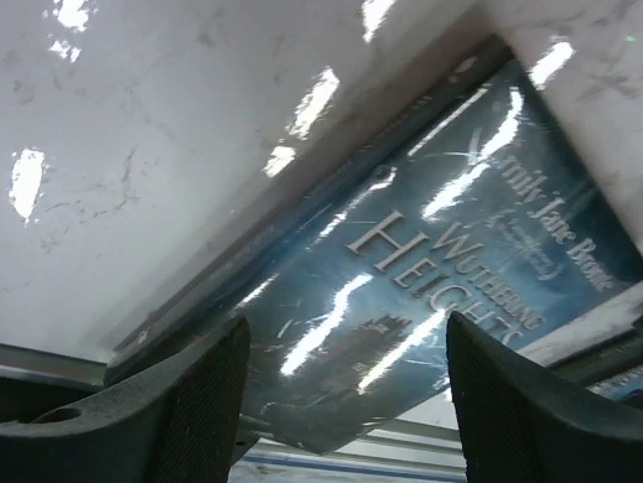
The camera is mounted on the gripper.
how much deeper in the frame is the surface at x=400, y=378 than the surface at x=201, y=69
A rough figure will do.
0.10 m.
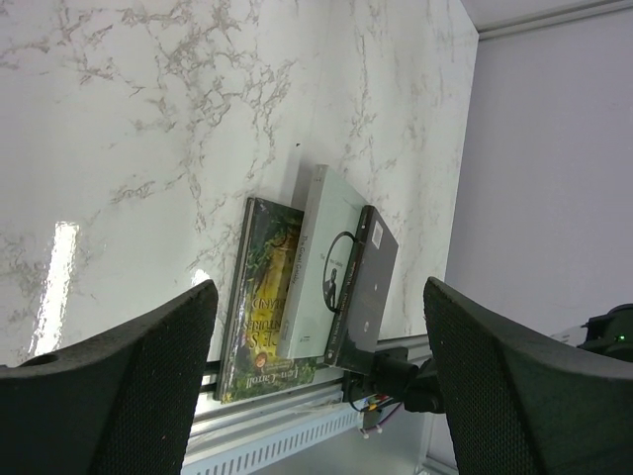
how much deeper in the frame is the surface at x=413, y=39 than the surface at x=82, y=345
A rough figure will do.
0.58 m.
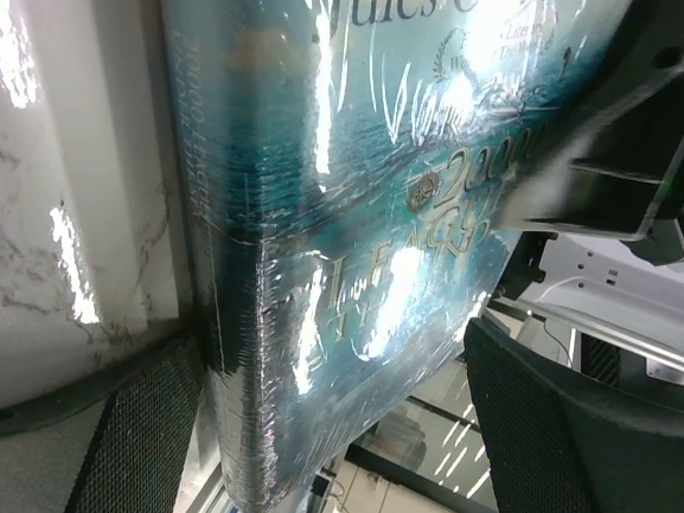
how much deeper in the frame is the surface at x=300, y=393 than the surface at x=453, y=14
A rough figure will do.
0.05 m.
